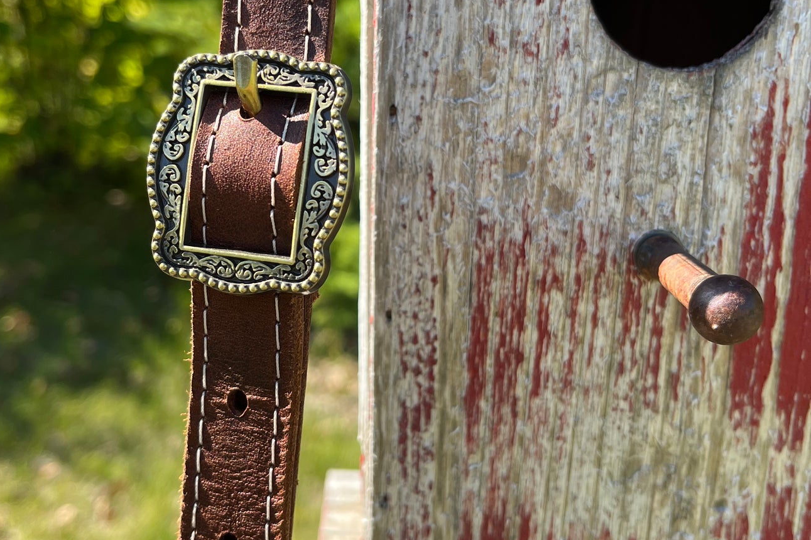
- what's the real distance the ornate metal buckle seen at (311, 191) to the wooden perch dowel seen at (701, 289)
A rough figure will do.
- 8 centimeters
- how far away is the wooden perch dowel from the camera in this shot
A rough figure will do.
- 26 centimeters
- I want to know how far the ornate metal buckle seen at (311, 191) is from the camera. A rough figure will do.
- 27 centimeters
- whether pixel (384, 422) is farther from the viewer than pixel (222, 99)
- yes
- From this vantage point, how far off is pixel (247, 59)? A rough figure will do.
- 27 centimeters
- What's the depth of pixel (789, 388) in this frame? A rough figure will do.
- 33 centimeters
